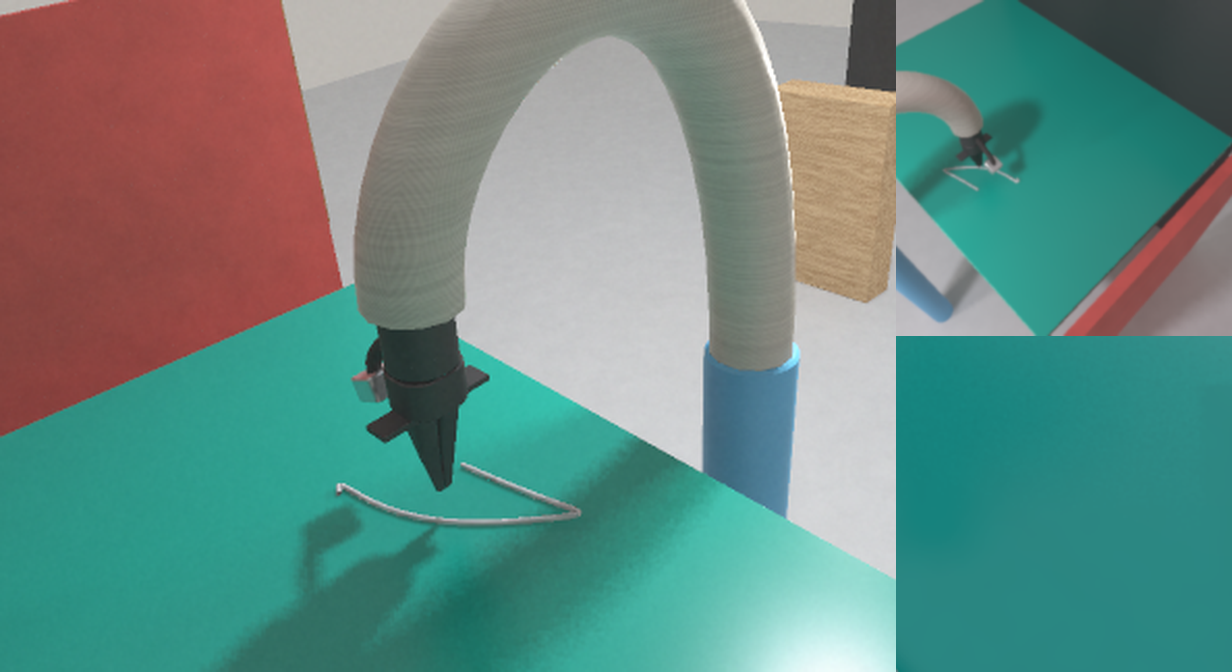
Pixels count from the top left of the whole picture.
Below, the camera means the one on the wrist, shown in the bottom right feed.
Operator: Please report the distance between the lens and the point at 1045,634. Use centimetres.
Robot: 11.2 cm.
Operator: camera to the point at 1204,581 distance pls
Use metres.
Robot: Depth: 0.113 m.
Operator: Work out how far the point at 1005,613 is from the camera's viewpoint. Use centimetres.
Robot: Roughly 10.9 cm from the viewpoint.
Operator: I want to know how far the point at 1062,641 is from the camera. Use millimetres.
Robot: Its depth is about 113 mm.
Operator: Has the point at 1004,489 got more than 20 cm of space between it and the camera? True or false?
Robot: False
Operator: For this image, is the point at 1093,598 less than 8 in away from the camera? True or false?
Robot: True
